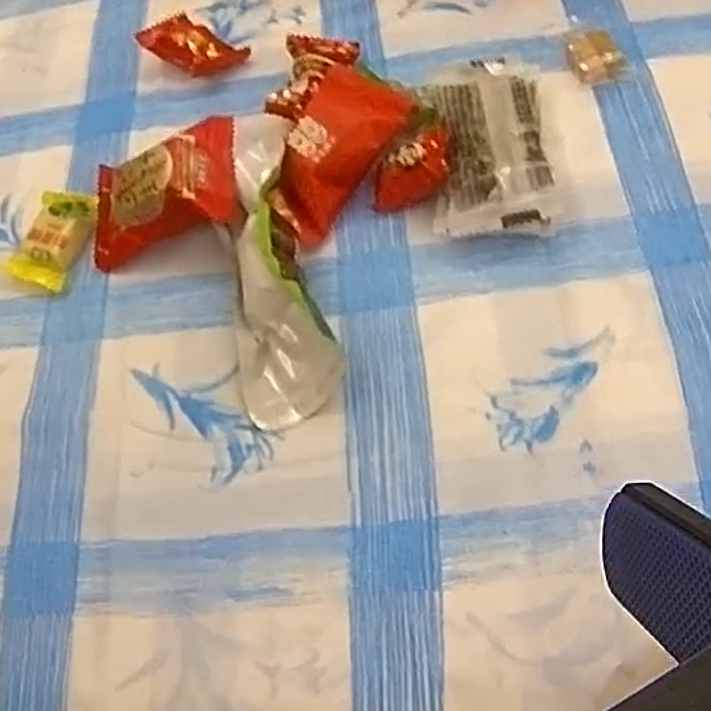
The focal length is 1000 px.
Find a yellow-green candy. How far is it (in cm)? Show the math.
Pixel: (52, 239)
Opposite edges: (28, 288), (79, 193)
Apparent span = √((79 − 28)² + (288 − 193)²) = 108 px
Real span ≈ 4.8 cm
Depth = focal length × real span ÷ apparent span = 1000 × 4.8 ÷ 108 = 44.4 cm
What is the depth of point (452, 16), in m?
0.464
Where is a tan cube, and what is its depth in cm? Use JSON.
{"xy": [594, 56], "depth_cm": 41.4}
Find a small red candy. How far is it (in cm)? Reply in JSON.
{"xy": [189, 41], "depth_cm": 46.1}
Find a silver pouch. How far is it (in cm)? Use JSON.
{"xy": [279, 332], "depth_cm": 35.8}
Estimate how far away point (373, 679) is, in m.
0.286
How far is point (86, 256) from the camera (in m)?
0.418
